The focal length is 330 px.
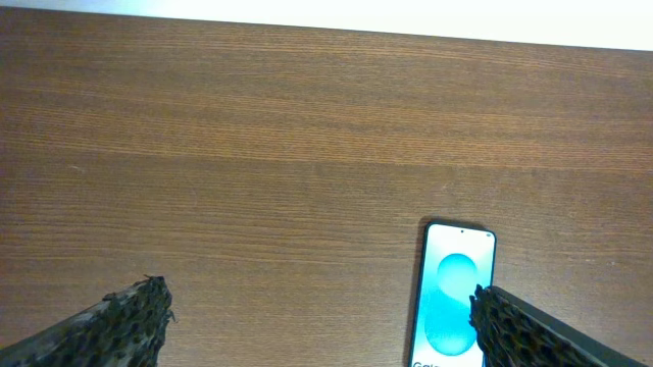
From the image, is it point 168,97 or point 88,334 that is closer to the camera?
point 88,334

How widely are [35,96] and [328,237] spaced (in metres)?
0.332

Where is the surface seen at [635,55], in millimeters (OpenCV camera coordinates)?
(372, -155, 396)

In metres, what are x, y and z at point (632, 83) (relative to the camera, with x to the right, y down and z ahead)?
(0.365, -0.121, 0.393)

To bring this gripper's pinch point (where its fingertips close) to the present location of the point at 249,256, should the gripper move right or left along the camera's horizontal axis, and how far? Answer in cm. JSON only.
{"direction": "left", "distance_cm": 7.8}

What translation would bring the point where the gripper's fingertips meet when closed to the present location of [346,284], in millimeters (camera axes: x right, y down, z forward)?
(21, 70, 246)

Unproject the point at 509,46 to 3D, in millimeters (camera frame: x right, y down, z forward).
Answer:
(213, -161, 384)

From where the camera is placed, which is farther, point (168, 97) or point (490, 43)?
point (490, 43)

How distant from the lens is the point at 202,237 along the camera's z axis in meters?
0.334

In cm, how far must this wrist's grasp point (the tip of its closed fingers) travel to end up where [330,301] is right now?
25.7

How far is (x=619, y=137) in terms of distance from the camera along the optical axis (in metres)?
0.384

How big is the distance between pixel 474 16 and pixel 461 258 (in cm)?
25.6

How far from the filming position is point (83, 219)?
32.6cm

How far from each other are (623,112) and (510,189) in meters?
0.174

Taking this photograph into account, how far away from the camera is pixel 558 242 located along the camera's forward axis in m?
0.365

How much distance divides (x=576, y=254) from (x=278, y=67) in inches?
15.32

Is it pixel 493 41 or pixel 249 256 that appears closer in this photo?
pixel 249 256

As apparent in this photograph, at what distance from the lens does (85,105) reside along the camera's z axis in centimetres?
33.8

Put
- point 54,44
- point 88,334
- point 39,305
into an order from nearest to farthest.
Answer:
point 88,334, point 39,305, point 54,44

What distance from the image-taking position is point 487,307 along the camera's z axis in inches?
3.73

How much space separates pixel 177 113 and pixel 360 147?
196mm

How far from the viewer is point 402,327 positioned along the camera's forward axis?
341 millimetres

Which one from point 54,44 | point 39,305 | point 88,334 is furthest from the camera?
point 54,44

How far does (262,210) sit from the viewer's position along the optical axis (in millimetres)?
342

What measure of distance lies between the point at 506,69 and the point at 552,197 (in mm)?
155

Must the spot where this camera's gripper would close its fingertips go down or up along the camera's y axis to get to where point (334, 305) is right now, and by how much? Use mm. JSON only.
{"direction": "down", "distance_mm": 90}

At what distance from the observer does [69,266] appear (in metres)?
0.321
